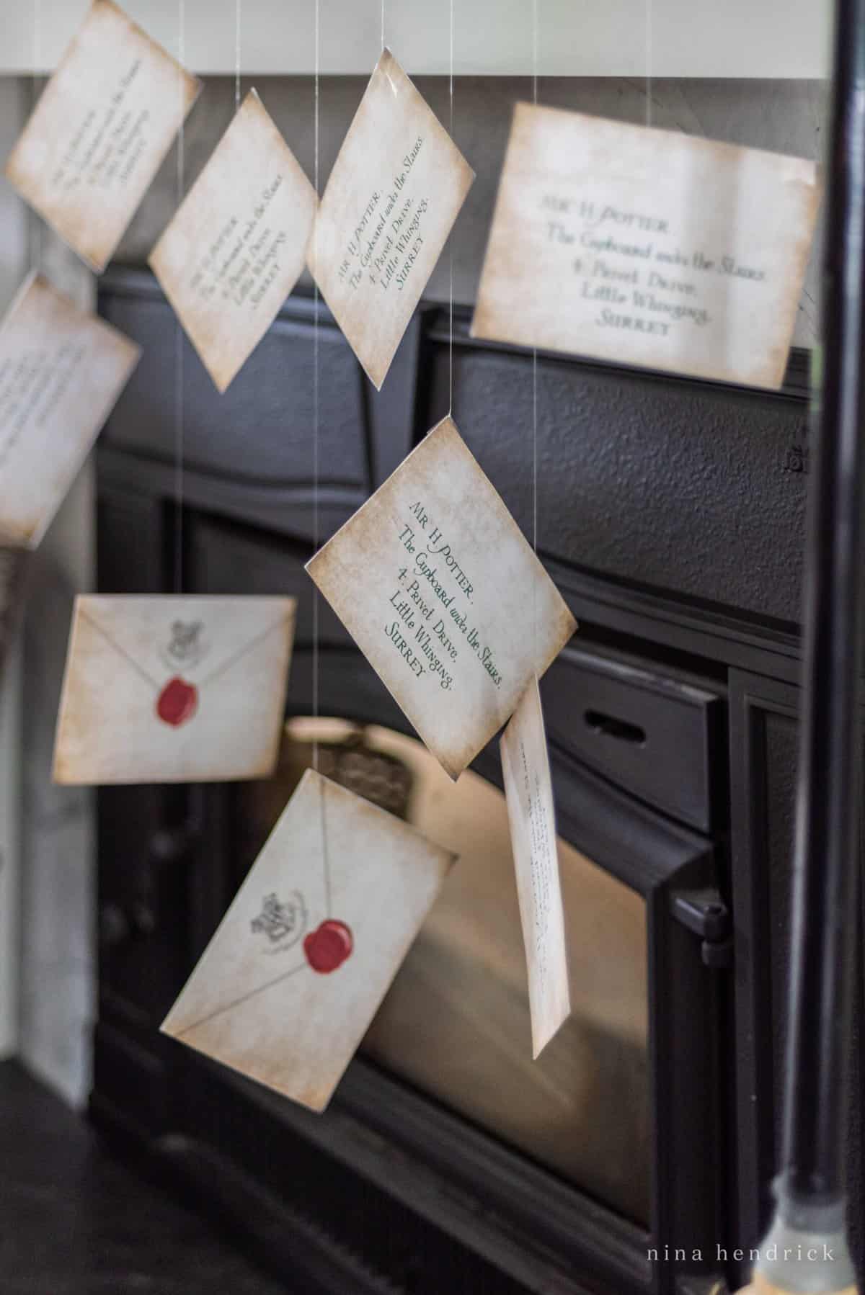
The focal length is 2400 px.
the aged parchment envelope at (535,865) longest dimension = 0.7 feet
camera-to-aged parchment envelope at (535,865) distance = 4.1 feet
